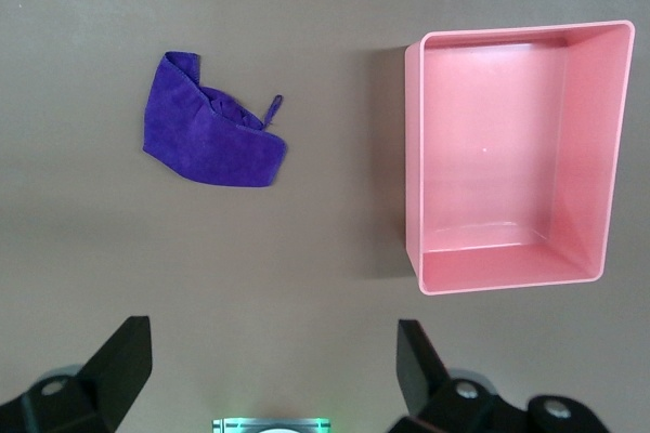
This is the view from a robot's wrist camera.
**Question:** Would swinging the camera left bring the purple cloth at pixel (x=211, y=135) closer to the middle of the image?
[A] yes [B] no
**Answer:** A

**Question:** Would tapping the purple cloth at pixel (x=211, y=135) from the right move it closer to the middle of the image?
[A] yes [B] no
**Answer:** B

